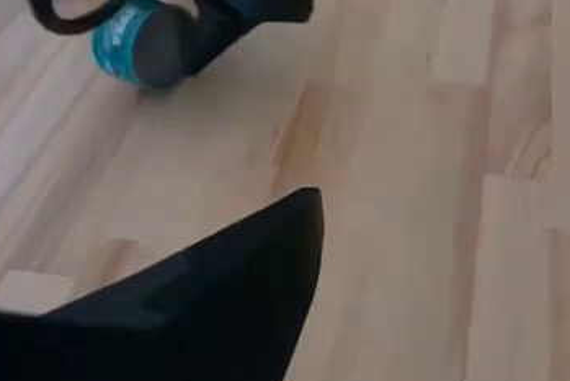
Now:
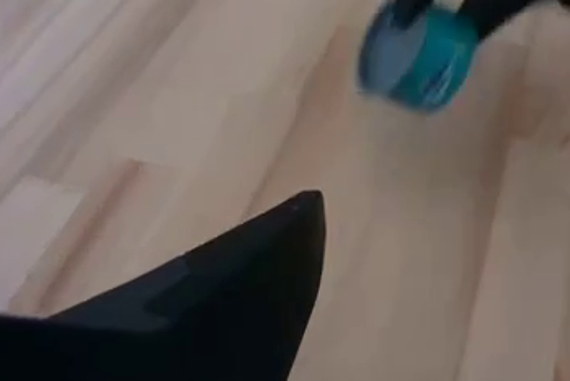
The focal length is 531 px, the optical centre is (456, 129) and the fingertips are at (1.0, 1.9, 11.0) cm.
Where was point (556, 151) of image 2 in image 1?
[526, 180]
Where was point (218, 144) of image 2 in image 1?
[204, 214]
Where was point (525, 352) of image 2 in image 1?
[519, 372]
